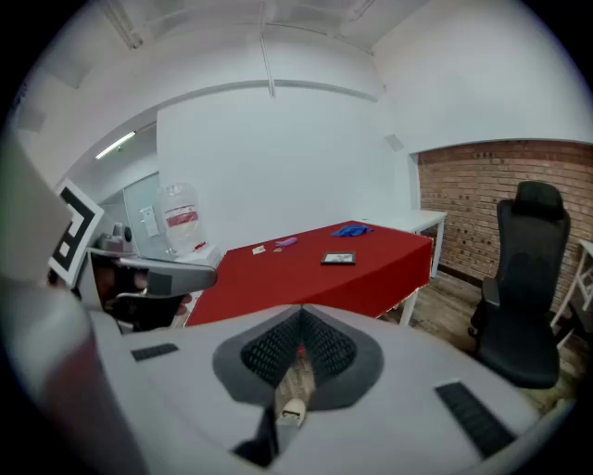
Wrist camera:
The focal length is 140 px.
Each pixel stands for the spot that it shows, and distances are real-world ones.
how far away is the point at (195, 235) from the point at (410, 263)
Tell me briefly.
About 123.9 cm, straight-line.
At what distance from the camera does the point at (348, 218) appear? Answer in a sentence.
I'd say 134.9 cm.
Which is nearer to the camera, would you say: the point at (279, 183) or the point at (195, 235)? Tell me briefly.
The point at (195, 235), it seems.
